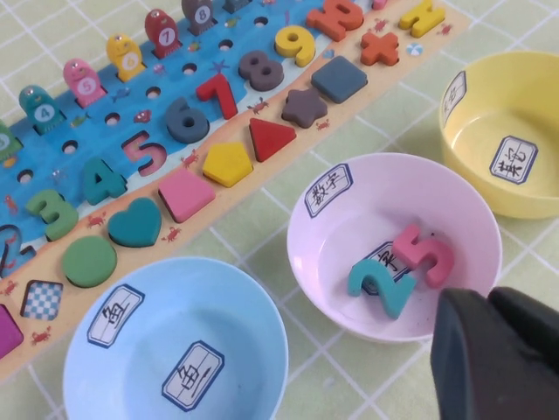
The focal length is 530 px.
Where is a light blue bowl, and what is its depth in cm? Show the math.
Position in the image: (253, 307)
Edges: (73, 338), (286, 338)
Size in pixels = 286 - 73 = 213 px
Actual size ≈ 11.6 cm
Distance from the camera = focal length × actual size / size in pixels = 530 × 11.6 / 213 = 28.9 cm
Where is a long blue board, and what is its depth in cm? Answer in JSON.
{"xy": [92, 132], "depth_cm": 41.9}
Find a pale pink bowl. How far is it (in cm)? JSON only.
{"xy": [332, 262], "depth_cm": 34.9}
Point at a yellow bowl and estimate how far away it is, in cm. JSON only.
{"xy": [463, 140], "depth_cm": 39.0}
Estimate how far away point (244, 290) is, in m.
0.31
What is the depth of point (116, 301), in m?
0.31
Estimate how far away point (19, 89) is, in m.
0.46
